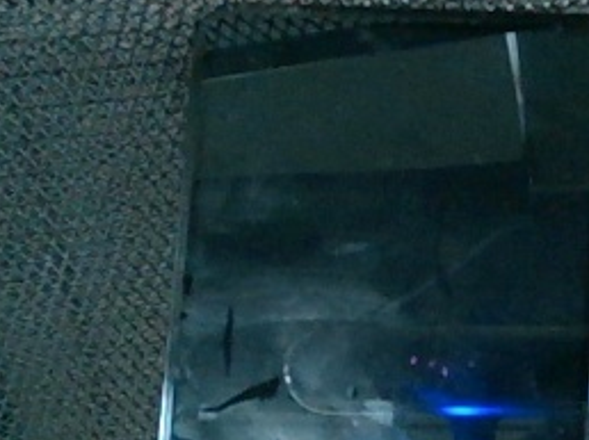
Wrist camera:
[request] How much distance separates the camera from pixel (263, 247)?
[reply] 144 mm
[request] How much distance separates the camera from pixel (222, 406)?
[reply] 142 mm
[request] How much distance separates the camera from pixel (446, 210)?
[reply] 139 mm
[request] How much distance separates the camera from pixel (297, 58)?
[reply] 145 mm
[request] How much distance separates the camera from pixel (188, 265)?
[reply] 146 mm
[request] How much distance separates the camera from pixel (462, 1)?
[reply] 143 mm
